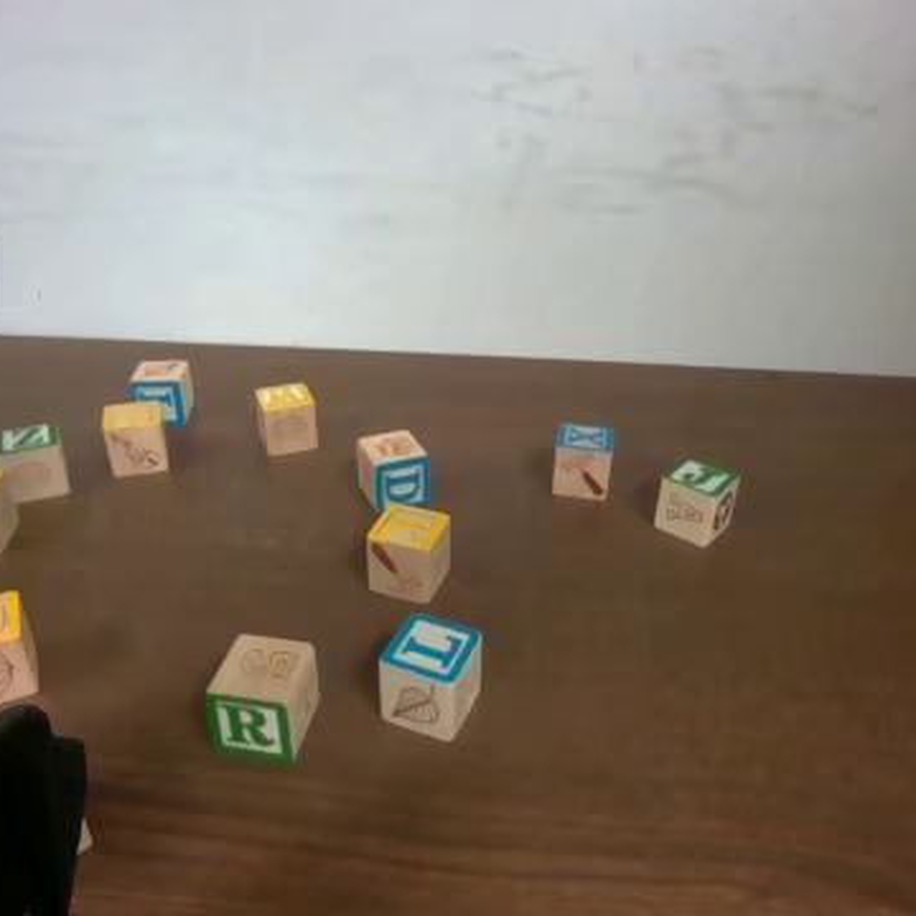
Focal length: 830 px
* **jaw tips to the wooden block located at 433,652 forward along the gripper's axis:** 0.175 m
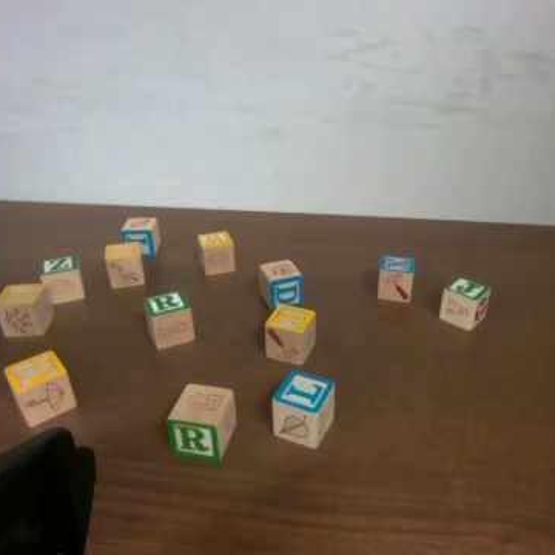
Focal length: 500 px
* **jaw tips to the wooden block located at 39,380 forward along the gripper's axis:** 0.182 m
